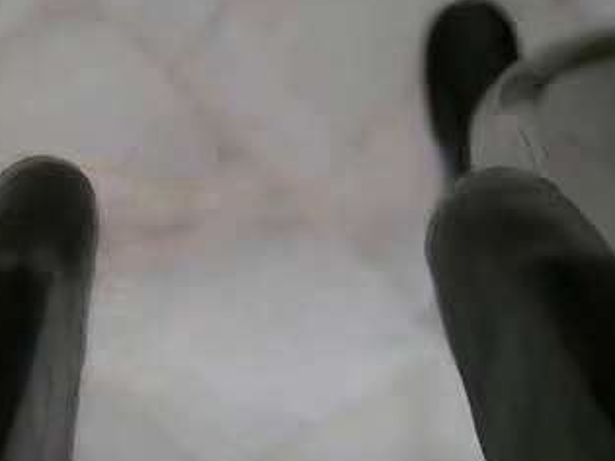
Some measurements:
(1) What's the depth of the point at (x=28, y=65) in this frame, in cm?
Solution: 58.2
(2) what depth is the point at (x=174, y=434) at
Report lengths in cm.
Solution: 66.6
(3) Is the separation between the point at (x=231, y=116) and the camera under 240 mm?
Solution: no
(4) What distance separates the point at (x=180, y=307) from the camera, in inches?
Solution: 25.1
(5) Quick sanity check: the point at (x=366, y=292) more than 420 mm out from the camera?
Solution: yes
